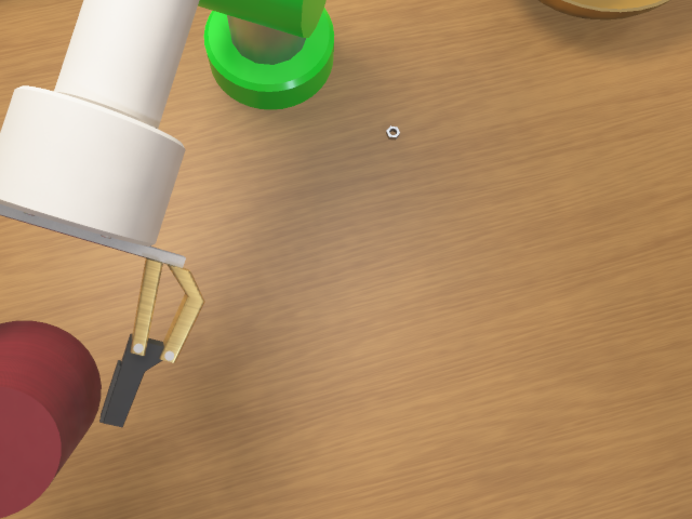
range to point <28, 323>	35 centimeters.
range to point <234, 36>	52 centimeters.
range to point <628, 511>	47 centimeters.
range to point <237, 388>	48 centimeters.
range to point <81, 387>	33 centimeters.
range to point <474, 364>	50 centimeters.
